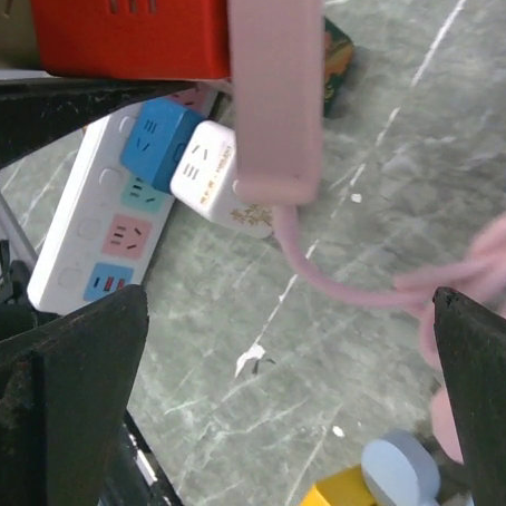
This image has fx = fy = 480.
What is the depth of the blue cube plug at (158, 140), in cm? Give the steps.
Real size ≈ 5.7 cm
Edges: (141, 179), (176, 104)
Size in the image = sqrt((176 - 141)^2 + (179 - 104)^2) = 83 px
Distance from the camera = focal length * real size / size in the image = 480 * 5.7 / 83 = 33.0 cm
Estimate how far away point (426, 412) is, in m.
0.26
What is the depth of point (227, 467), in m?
0.33
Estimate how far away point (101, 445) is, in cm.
11.6
